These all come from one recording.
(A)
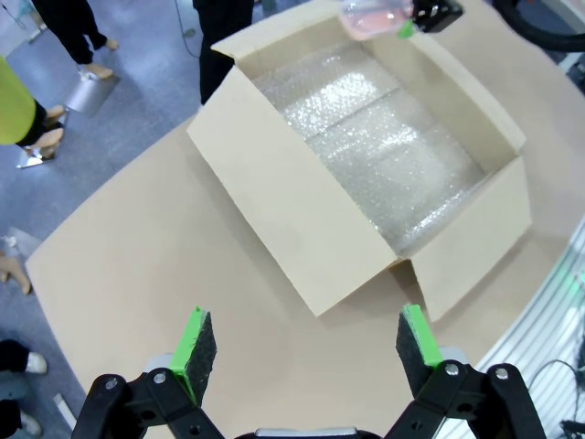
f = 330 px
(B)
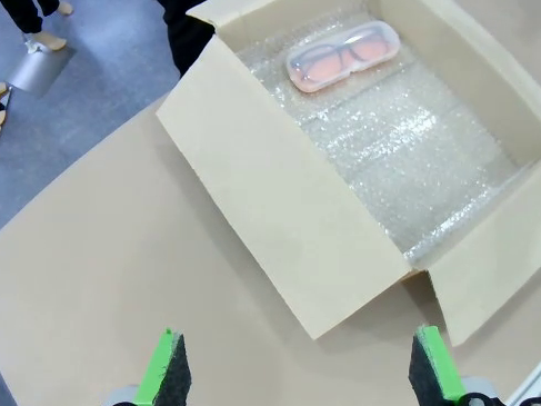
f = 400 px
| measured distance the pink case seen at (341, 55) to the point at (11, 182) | 1559 mm |
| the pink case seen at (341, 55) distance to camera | 514 mm |
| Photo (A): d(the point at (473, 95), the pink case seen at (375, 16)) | 194 mm |
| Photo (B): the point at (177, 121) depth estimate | 477 mm |
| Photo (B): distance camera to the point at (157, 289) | 452 mm |
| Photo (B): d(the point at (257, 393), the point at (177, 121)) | 330 mm |
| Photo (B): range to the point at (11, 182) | 1492 mm |
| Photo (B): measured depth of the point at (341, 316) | 379 mm |
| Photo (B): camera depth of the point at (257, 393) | 410 mm |
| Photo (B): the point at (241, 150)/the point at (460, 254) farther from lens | the point at (241, 150) |
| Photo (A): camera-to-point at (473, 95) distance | 423 mm |
